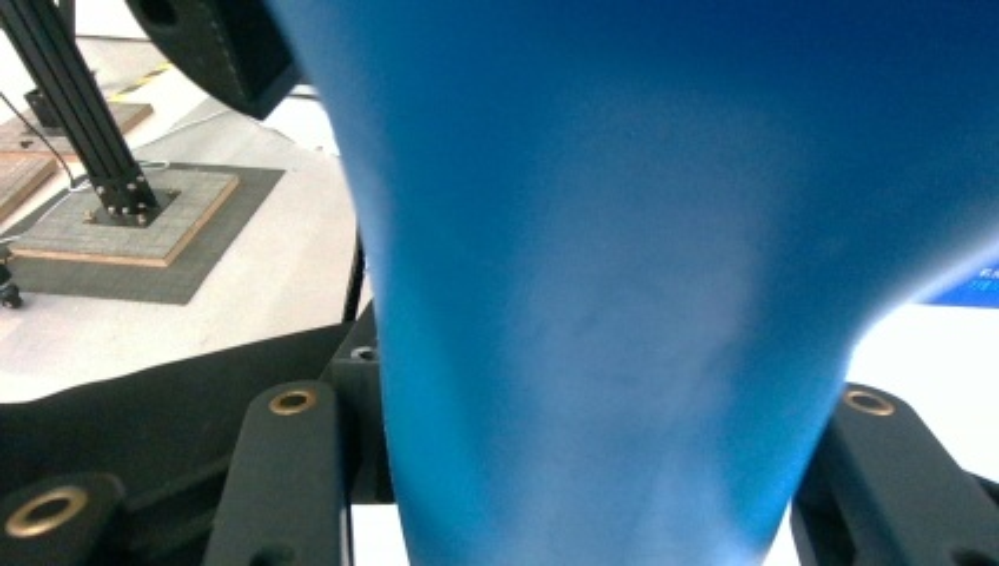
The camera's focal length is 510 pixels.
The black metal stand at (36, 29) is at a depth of one hundred nine centimetres.
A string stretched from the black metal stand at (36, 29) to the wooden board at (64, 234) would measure forty-nine centimetres.
